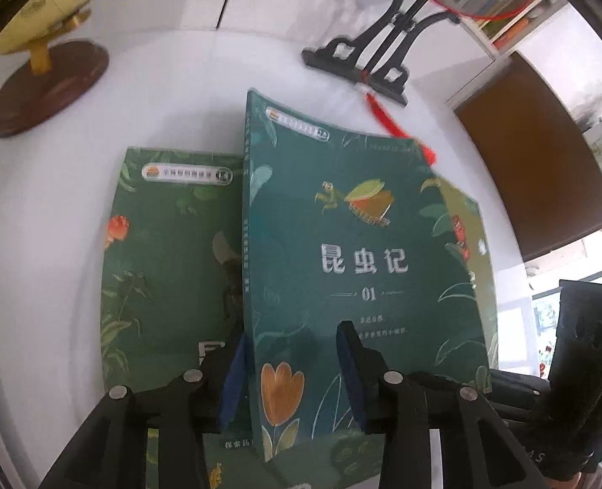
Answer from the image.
how far behind the point at [229, 243], depth-wise, is the point at [475, 182]? I need it in millimetres. Roughly is fine. Reply in plain English.
=> The depth of the point at [475, 182] exceeds that of the point at [229, 243] by 205 mm.
How far does the camera sit from the black carved stand located at [363, 61]? I need it in millimetres. Roughly is fine. Reply in plain English.
=> Looking through the camera, the black carved stand located at [363, 61] is about 264 mm away.
Measure the straight-line distance from the point at [201, 206] to the green book located at [162, 255]. I need it in millimetres. Roughly is fine. Reply in plain English.
=> In the real scene, the point at [201, 206] and the green book located at [162, 255] are separated by 35 mm, point to point.
Depth reading at the green book located at [162, 255]? I need it in millimetres. Roughly is fine. Reply in plain English.
=> The z-distance from the camera to the green book located at [162, 255] is 116 mm.
Distance of the point at [268, 332] relative to the black carved stand located at [363, 61]? I need it in millimetres. Roughly is fine. Reply in plain English.
=> Between the black carved stand located at [363, 61] and the point at [268, 332], the distance is 328 mm.
What is the Euclidean distance between the point at [323, 72] and the point at [370, 199]? I need it in millimetres. Roughly is fine. Reply in plain English.
=> The Euclidean distance from the point at [323, 72] to the point at [370, 199] measures 188 mm.
the point at [105, 379] further from lens than the point at [201, 206]
=> No.
Between the point at [370, 199] and the point at [268, 332], which is at greater depth? Reply in plain English.
=> Between the point at [370, 199] and the point at [268, 332], the object deeper in the scene is the point at [370, 199].
